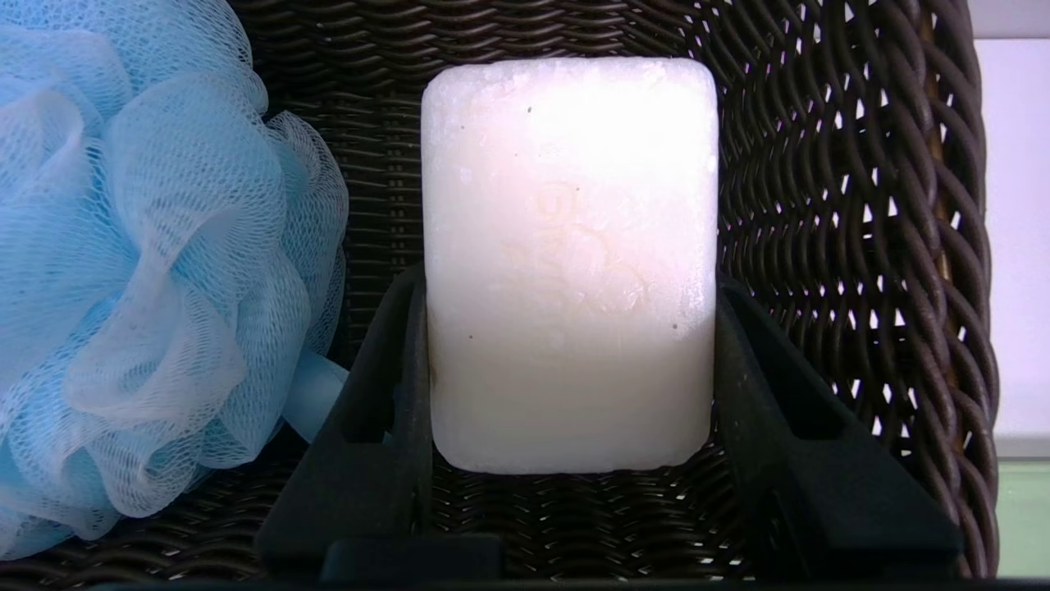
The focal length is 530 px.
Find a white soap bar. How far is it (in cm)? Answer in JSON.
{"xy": [570, 142], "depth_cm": 10.6}
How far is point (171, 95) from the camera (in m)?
0.101
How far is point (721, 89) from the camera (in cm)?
17.3
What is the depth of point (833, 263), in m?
0.123
